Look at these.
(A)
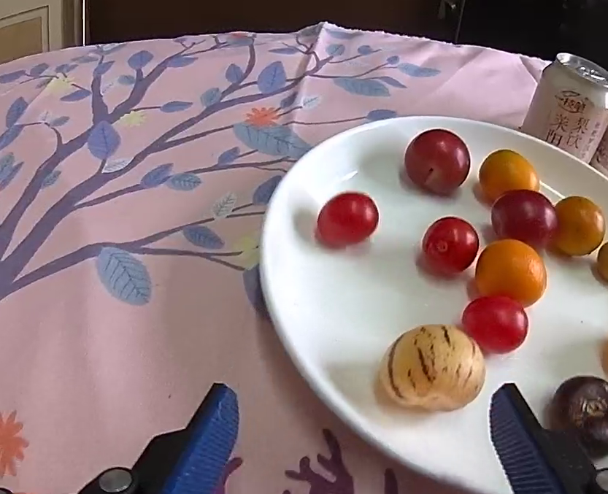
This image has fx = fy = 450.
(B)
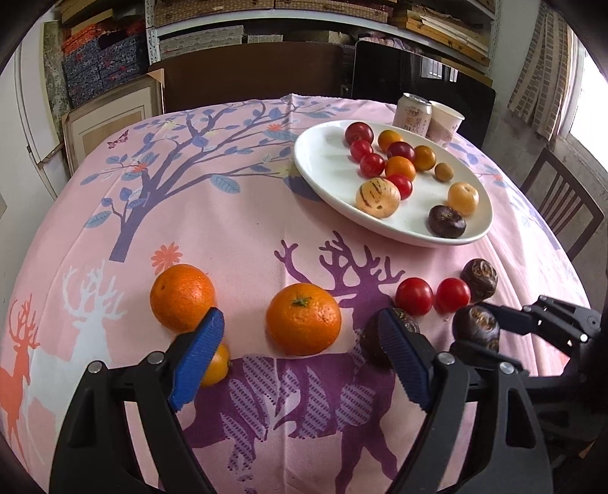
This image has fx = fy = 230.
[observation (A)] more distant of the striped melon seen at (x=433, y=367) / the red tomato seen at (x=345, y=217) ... The red tomato.
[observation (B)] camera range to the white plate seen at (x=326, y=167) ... 264 mm.
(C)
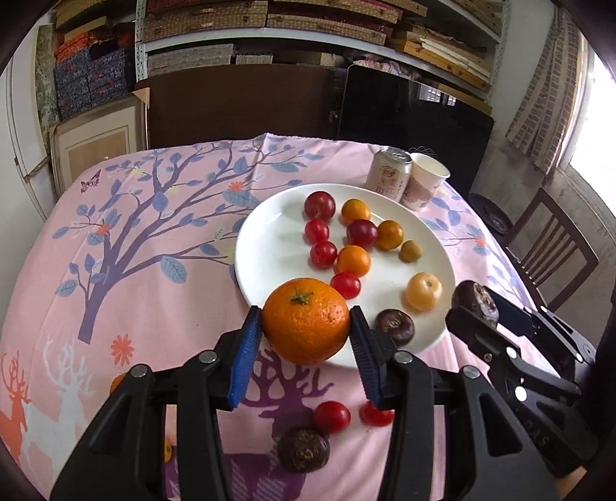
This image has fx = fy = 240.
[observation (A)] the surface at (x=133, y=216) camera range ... 261 mm.
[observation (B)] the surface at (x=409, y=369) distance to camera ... 74 mm.
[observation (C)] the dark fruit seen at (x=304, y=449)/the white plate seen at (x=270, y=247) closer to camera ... The dark fruit.
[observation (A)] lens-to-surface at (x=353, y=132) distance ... 270 mm.
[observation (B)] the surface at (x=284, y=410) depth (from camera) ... 119 mm.
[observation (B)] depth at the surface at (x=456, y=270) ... 191 mm.
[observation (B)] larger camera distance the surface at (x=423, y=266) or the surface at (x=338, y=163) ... The surface at (x=338, y=163).
